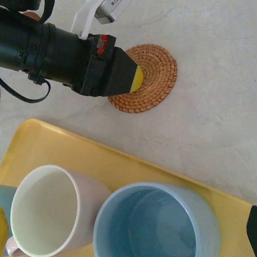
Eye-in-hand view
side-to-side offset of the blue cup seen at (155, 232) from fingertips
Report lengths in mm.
right by 33
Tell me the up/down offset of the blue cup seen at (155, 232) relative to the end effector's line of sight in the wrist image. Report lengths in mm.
down by 150
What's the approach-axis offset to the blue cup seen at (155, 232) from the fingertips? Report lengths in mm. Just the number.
121
